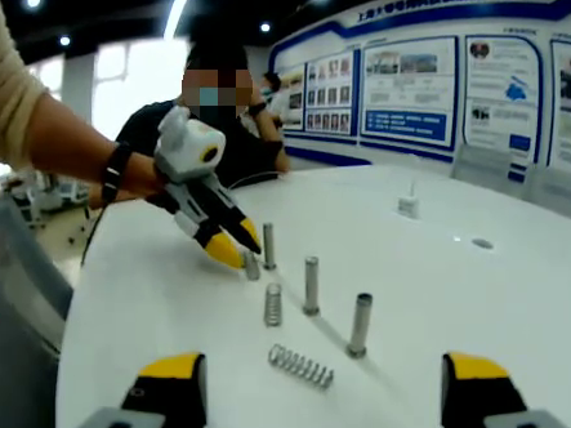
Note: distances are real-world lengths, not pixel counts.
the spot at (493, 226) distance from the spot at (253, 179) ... 63.6 cm
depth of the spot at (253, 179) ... 78.4 cm
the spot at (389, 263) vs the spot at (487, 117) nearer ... the spot at (389, 263)
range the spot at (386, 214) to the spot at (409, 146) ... 215.0 cm
